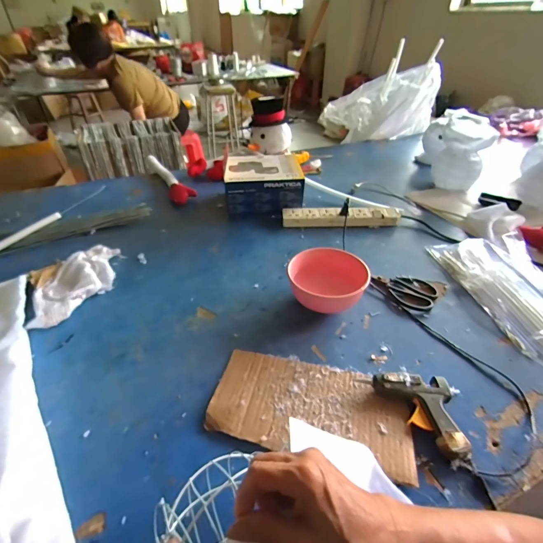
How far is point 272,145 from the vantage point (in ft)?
3.809

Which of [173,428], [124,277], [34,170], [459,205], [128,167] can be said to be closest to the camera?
[173,428]

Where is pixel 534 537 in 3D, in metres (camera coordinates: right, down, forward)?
(0.219, 0.222, 0.274)

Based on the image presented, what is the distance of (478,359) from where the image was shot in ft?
1.773

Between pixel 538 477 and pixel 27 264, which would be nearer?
pixel 538 477

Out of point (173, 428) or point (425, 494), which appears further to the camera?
point (173, 428)

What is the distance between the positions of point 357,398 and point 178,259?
1.613 ft

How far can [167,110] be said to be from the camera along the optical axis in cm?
213.3

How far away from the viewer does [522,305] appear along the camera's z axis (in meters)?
0.613

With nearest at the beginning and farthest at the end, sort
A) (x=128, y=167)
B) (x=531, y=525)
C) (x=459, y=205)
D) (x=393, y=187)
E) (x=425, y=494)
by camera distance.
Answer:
(x=531, y=525)
(x=425, y=494)
(x=459, y=205)
(x=393, y=187)
(x=128, y=167)

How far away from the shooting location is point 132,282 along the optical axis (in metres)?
0.700

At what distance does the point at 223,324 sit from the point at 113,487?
285mm

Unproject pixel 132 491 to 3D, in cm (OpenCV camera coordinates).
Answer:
(-16.9, 26.6, 39.7)

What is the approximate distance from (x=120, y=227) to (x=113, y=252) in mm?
153

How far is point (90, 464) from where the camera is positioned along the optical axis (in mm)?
415

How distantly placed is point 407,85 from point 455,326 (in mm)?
1174

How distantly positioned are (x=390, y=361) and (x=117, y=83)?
7.081 feet

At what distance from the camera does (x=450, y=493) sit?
1.280ft

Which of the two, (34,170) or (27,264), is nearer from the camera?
(27,264)

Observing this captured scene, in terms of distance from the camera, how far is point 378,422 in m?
0.453

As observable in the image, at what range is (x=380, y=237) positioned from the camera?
0.837 meters

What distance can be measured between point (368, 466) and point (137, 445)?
11.72 inches

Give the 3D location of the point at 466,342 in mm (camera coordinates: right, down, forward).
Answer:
(338, 123, 569)
